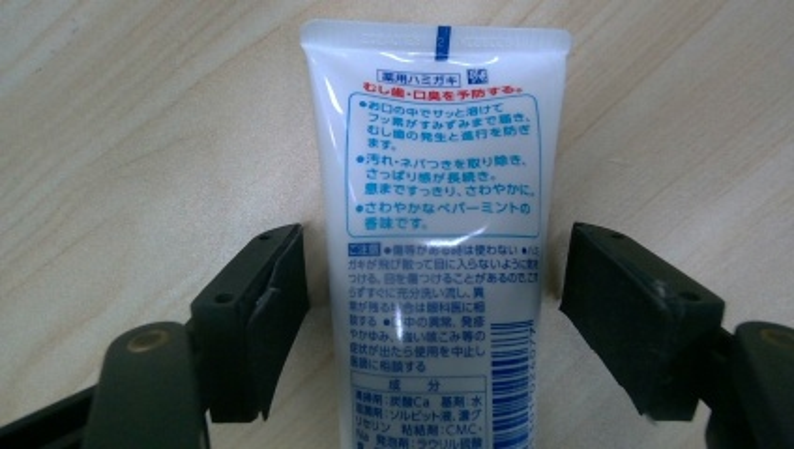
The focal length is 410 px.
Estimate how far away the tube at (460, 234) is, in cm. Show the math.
Real span ≈ 4.6 cm
Opposite edges: (328, 234), (544, 234)
Span in pixels = 544 − 328 = 216 px
Distance from the camera = focal length × real span ÷ span in pixels = 410 × 4.6 ÷ 216 = 8.7 cm
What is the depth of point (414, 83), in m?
0.094
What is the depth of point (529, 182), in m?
0.086
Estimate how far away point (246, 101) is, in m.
0.102
